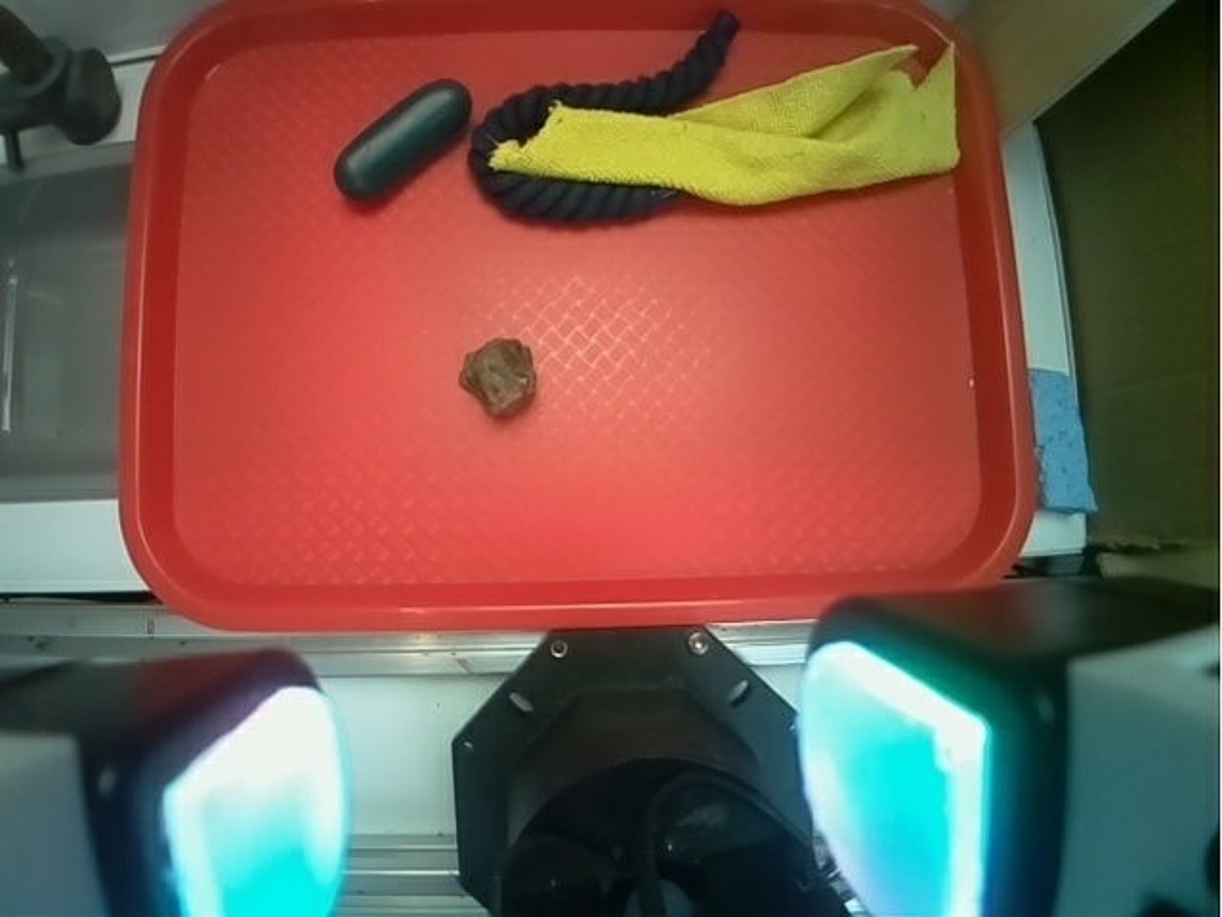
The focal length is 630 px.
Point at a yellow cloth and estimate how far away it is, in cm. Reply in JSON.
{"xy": [764, 148], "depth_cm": 27.6}
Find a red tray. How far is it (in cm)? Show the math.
Pixel: (764, 518)
Edges: (125, 316), (1020, 316)
Size in pixels = 1020 - 125 = 895 px
Physical size ≈ 41.2 cm
Distance = focal length * physical size / size in pixels = 630 * 41.2 / 895 = 29.0 cm
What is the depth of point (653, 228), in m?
0.29
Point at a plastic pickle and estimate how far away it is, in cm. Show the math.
Pixel: (401, 140)
Edges: (340, 192), (466, 89)
Size in pixels = sqrt((466 - 340)^2 + (192 - 89)^2) = 163 px
Physical size ≈ 7.4 cm
Distance = focal length * physical size / size in pixels = 630 * 7.4 / 163 = 28.6 cm
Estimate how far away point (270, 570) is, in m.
0.28
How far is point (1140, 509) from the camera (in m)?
0.27
